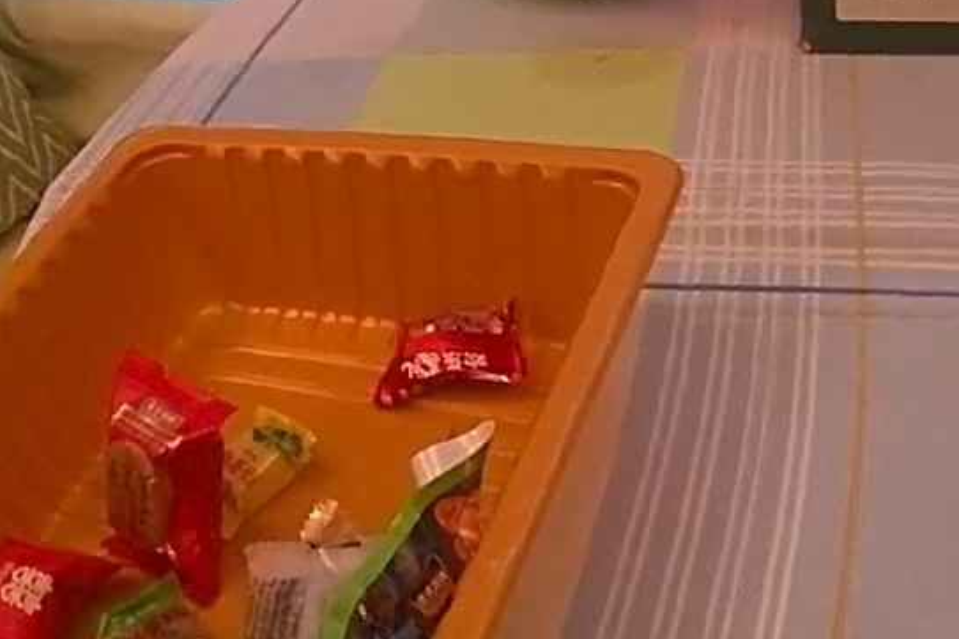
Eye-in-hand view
Input: Which side of the small red candy at (x=473, y=342), left or right in the image, would need padding to protect it from a sideways knock against the red packet at (x=158, y=422)?
Output: left
Input: Between the red packet at (x=158, y=422) and the small red candy at (x=473, y=342), which would min() with key set to pixel x return, the red packet at (x=158, y=422) or the small red candy at (x=473, y=342)?
Output: the red packet
